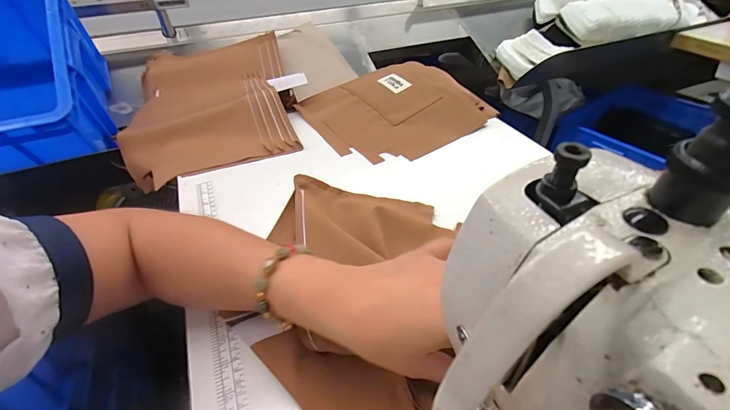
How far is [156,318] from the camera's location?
0.85 metres

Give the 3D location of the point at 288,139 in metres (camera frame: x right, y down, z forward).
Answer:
(-0.126, -0.108, 0.554)

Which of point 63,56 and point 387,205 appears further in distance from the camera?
point 63,56

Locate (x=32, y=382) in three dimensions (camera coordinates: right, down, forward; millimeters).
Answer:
(-519, 277, 525)

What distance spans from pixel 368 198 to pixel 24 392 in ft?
1.95

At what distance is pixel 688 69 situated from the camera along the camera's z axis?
1.40 m

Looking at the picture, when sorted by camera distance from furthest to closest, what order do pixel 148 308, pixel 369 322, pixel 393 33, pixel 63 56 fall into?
pixel 393 33 → pixel 148 308 → pixel 63 56 → pixel 369 322

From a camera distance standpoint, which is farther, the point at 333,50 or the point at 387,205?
the point at 333,50

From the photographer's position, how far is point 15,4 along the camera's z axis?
1.933 feet

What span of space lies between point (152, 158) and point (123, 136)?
78 millimetres

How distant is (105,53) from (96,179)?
0.42m

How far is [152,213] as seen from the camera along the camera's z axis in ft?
1.01

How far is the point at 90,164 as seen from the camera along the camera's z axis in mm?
535

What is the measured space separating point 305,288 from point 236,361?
11.4 centimetres

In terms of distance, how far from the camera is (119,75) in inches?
29.31

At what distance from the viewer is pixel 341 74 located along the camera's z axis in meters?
0.85

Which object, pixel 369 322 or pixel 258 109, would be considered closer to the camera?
pixel 369 322

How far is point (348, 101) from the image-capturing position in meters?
0.63

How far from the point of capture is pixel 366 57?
2.894 ft

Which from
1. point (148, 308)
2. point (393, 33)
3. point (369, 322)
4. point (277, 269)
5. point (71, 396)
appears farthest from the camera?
point (393, 33)

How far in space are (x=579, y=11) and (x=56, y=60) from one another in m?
1.17

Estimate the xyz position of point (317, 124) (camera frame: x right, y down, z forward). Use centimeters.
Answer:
(-8.4, -14.4, 60.0)

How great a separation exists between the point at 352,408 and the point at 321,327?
7.1 centimetres
